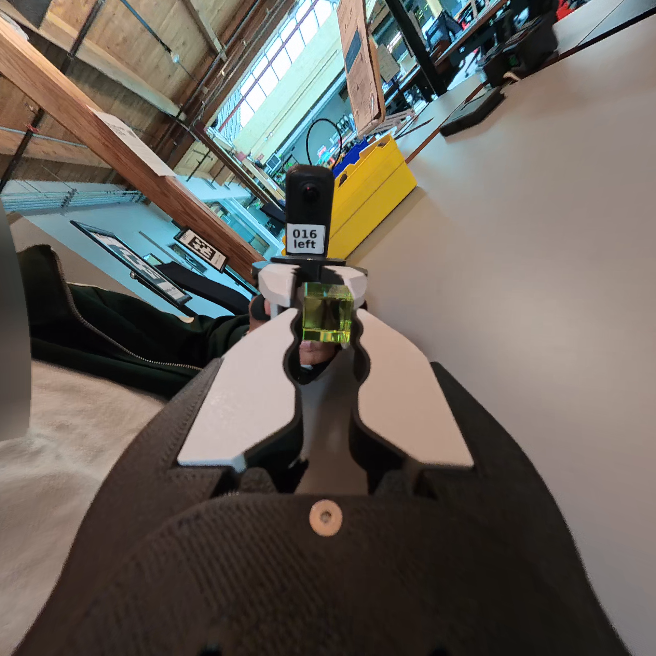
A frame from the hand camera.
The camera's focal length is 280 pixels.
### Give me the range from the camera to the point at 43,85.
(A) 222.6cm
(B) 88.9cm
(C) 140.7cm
C

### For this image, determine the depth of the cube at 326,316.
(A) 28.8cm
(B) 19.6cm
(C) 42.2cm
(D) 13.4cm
D

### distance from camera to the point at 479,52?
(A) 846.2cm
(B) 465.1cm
B

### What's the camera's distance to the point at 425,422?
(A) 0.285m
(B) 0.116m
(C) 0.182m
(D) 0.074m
D

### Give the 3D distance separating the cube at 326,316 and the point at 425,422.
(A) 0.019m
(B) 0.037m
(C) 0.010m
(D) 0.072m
D

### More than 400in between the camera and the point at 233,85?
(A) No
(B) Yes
A

